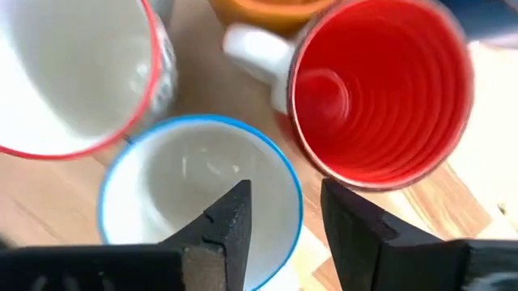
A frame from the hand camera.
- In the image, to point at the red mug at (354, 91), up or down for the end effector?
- I'd say up.
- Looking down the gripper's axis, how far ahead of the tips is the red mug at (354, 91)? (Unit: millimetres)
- About 106 mm along the axis.
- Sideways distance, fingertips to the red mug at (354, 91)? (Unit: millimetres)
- It comes to 59 mm to the right.
